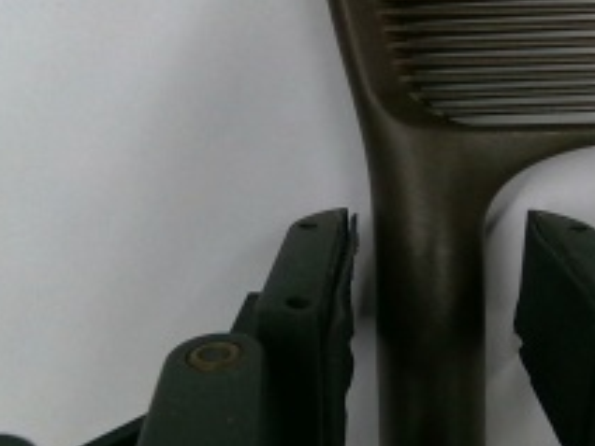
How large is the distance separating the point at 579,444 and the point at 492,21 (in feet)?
0.20

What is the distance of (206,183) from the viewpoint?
0.11m

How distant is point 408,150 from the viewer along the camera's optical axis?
8.7 cm

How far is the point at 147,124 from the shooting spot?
11.1 cm

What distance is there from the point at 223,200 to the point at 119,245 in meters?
0.02

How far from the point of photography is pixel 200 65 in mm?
108

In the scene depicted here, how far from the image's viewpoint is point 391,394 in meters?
0.09

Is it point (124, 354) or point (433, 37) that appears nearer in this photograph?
point (433, 37)

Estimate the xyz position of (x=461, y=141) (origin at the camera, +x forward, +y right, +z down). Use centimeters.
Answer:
(8.7, 2.4, -1.2)

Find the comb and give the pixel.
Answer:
[430,290]

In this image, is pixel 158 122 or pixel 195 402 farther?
pixel 158 122

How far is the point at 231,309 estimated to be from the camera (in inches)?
4.38

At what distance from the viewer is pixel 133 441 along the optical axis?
0.219 ft

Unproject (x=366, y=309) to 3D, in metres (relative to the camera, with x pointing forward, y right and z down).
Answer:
(0.100, 0.012, 0.014)

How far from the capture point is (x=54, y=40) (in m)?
0.11

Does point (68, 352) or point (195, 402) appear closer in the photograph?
point (195, 402)

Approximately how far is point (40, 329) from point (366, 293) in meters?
0.06
